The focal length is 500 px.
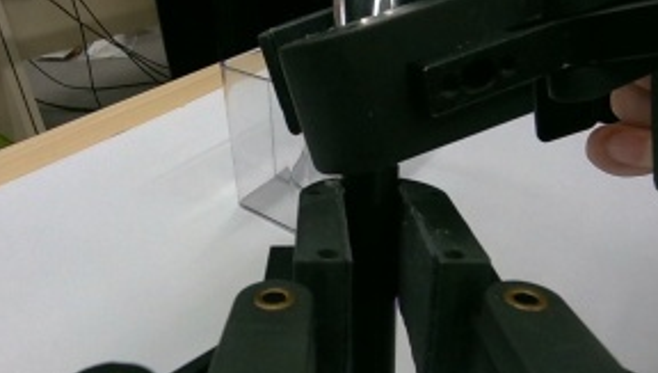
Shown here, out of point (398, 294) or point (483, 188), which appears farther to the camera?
point (483, 188)

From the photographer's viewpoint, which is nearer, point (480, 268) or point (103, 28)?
point (480, 268)

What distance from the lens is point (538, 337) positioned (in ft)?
0.20

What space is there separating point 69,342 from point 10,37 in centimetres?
147.4

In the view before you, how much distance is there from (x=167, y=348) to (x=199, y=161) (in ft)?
0.58

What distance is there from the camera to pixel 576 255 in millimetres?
302

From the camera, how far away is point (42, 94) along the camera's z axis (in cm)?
193.1

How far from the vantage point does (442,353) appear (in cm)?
7.7

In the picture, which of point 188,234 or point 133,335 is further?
point 188,234

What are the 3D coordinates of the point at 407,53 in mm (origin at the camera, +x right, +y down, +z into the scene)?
(11, -18, 68)

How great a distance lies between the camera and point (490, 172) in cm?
37.6

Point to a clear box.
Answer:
(266, 143)

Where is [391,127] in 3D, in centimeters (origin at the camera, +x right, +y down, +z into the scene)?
(0.9, -0.8, 7.1)

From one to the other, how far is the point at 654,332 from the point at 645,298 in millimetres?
25

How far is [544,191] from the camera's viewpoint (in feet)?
1.17

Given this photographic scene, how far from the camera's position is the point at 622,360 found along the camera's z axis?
0.24 m

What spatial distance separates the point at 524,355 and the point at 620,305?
0.26m

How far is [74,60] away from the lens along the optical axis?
2.17m

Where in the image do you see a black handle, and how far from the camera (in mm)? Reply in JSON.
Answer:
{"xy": [371, 314], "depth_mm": 91}
